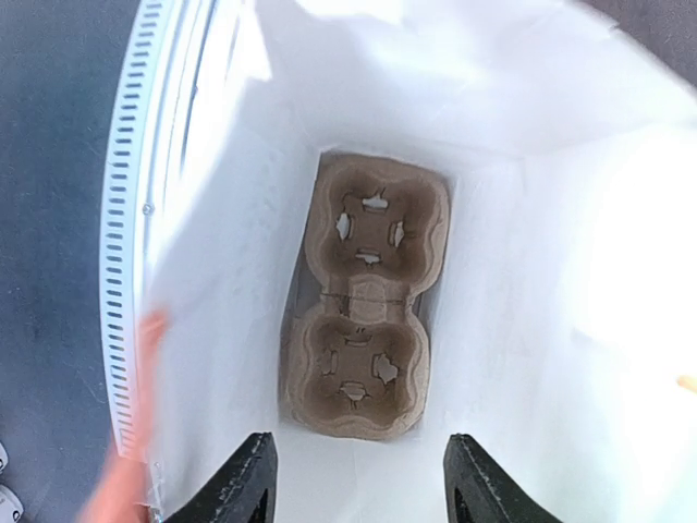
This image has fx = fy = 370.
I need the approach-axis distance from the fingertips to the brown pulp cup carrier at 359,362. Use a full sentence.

Along the tool axis, the brown pulp cup carrier at 359,362 sits beyond the tool tip by 17.9 cm.

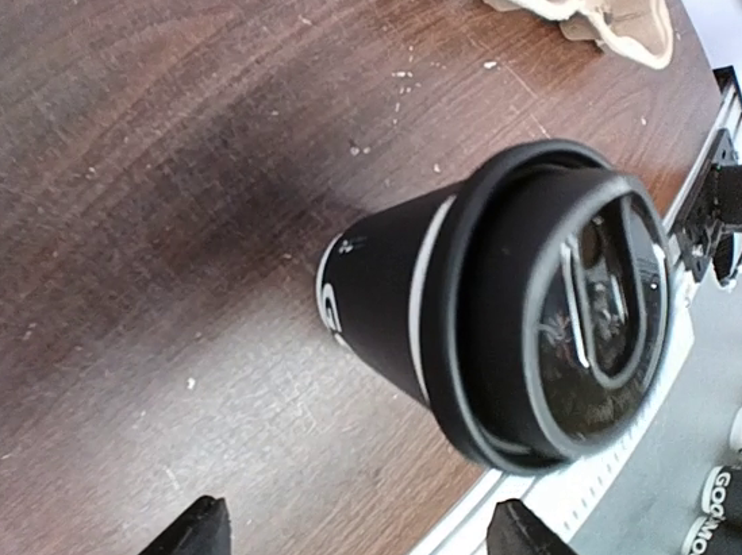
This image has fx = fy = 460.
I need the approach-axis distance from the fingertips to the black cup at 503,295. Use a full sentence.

Along the tool axis, the black cup at 503,295 sits beyond the tool tip by 1.5 cm.

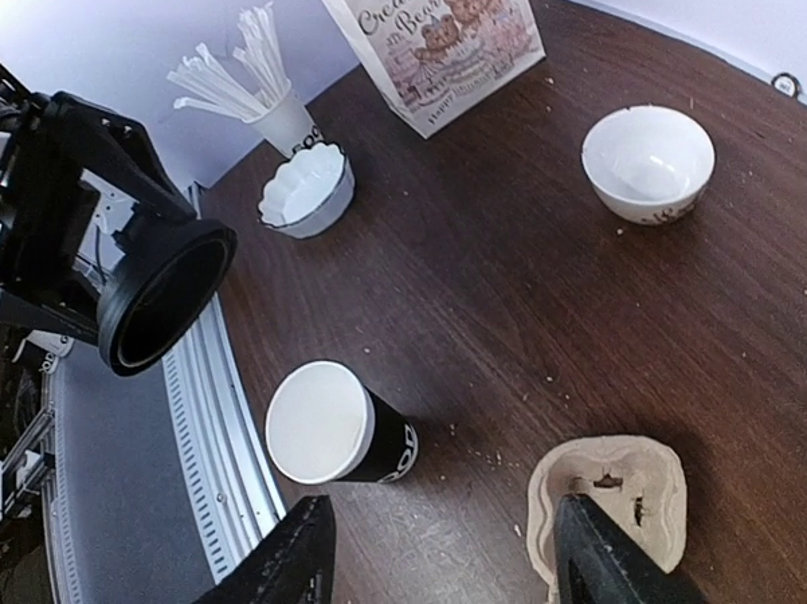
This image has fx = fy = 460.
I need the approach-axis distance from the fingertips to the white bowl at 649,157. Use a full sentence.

Along the tool axis, the white bowl at 649,157 sits beyond the tool tip by 34.5 cm.

